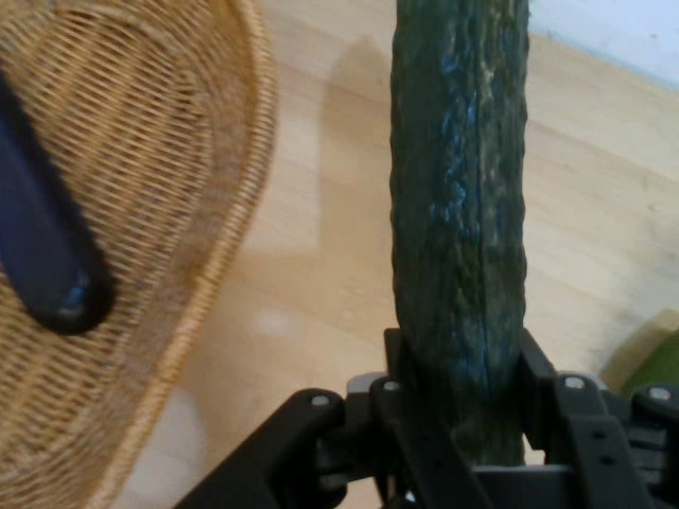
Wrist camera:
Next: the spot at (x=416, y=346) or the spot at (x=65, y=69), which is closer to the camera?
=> The spot at (x=416, y=346)
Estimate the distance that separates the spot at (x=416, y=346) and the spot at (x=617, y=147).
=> About 0.242 metres
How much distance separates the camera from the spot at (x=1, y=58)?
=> About 0.360 metres
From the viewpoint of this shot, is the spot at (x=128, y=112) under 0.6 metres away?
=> Yes
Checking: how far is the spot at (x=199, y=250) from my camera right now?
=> About 0.310 metres
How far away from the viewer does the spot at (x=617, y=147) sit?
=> About 0.346 metres
